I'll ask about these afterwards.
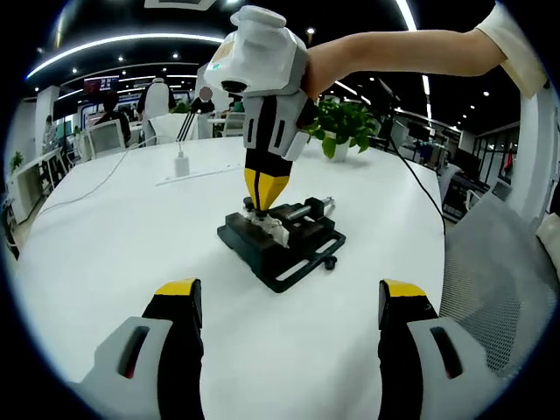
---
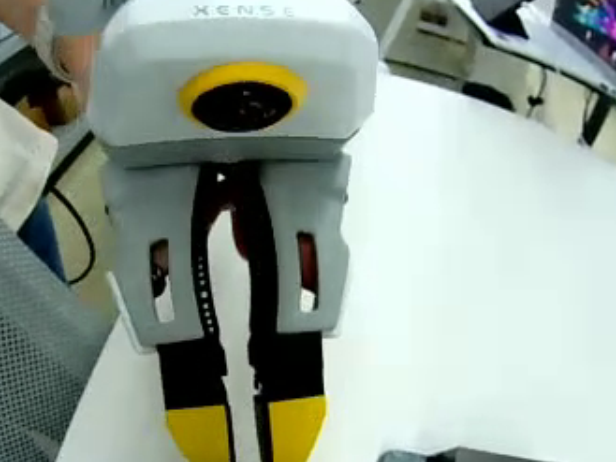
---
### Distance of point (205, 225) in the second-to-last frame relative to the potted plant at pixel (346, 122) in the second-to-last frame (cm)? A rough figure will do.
The direct distance between the potted plant at pixel (346, 122) in the second-to-last frame and point (205, 225) in the second-to-last frame works out to 66 centimetres.

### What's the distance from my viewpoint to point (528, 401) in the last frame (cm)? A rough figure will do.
The camera sees point (528, 401) in the last frame at a depth of 23 centimetres.

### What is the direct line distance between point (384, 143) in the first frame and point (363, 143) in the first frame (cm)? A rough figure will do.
The direct distance between point (384, 143) in the first frame and point (363, 143) in the first frame works out to 128 centimetres.

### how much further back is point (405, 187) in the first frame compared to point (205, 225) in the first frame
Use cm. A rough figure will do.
The difference in camera distance, point (405, 187) in the first frame minus point (205, 225) in the first frame, is 35 centimetres.

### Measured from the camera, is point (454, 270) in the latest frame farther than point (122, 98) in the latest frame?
yes

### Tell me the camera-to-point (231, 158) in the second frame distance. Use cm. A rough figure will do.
From the lens, point (231, 158) in the second frame is about 13 centimetres away.

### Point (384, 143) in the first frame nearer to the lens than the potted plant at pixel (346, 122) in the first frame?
no

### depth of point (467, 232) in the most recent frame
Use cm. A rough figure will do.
From the lens, point (467, 232) in the most recent frame is about 33 centimetres away.

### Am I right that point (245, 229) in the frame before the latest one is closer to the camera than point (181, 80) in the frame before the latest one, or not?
yes

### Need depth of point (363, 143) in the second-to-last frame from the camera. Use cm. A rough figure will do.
Point (363, 143) in the second-to-last frame has a depth from the camera of 75 centimetres.

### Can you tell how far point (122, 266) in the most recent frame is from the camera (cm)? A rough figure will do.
The camera is separated from point (122, 266) in the most recent frame by 12 centimetres.

